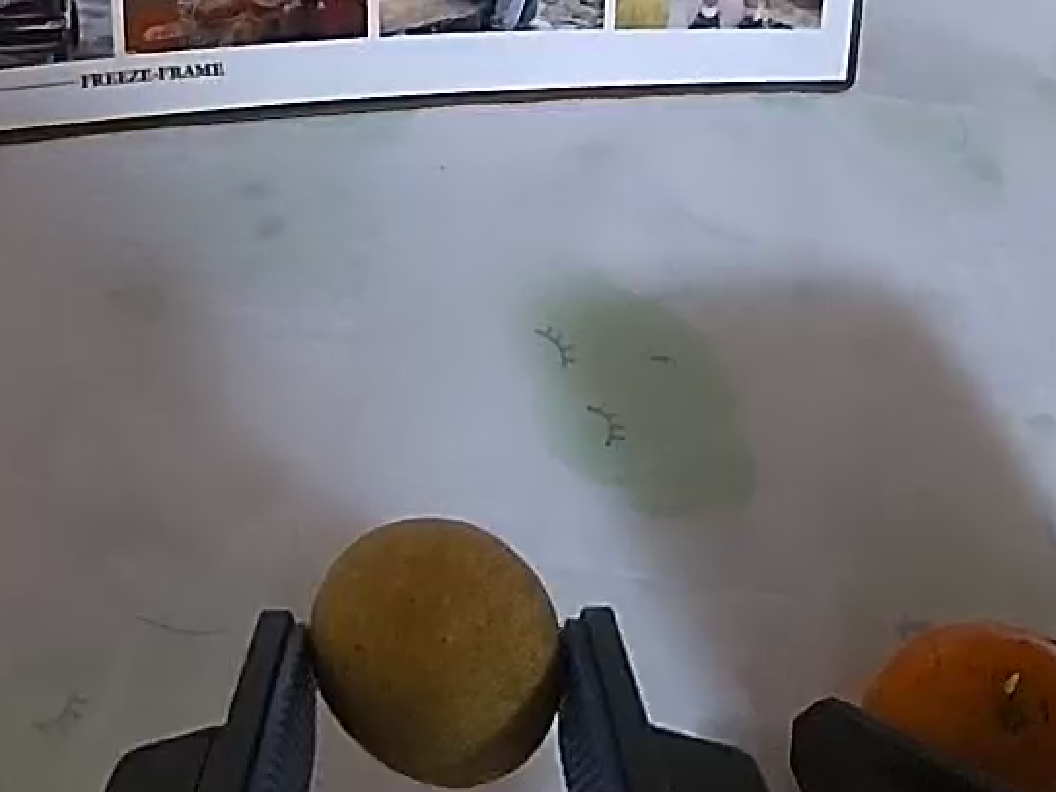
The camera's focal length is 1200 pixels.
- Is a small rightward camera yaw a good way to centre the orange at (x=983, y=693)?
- yes
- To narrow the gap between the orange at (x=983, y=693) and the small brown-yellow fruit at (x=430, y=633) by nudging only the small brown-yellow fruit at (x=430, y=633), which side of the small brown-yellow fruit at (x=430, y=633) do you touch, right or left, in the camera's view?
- left
